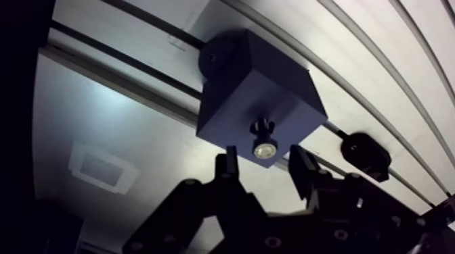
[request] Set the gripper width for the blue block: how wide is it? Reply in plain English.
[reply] The real width of the blue block is roughly 0.109 metres.
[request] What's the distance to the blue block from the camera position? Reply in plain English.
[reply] The blue block is at a depth of 0.169 metres.
